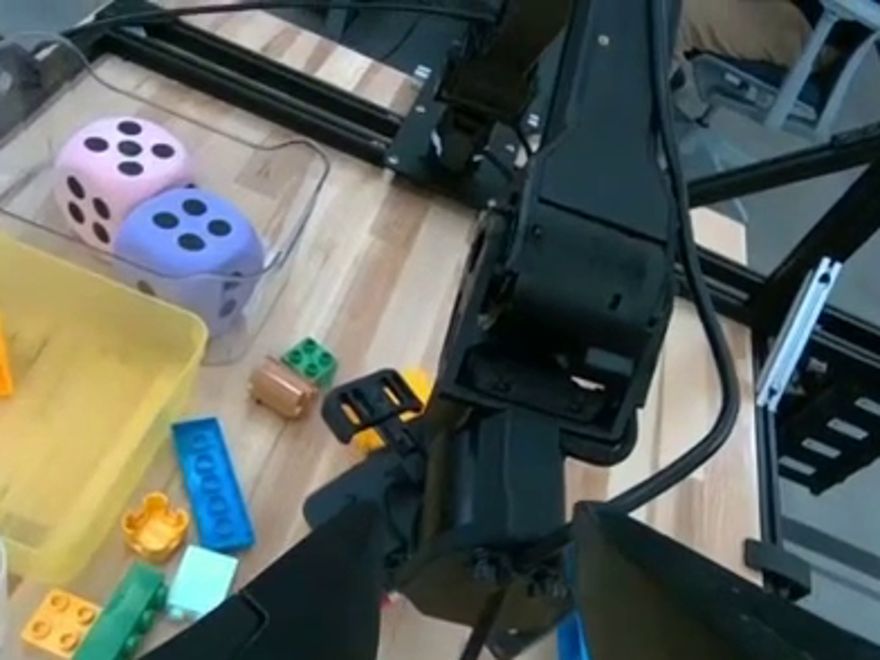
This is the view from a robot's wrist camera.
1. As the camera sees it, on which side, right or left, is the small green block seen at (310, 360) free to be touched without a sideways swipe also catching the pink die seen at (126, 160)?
right
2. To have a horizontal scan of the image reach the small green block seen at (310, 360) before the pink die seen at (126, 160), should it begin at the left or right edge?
right
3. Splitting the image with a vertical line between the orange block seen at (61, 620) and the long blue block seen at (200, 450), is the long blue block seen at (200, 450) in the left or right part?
right
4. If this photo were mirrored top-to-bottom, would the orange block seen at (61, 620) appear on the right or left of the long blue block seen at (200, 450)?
left
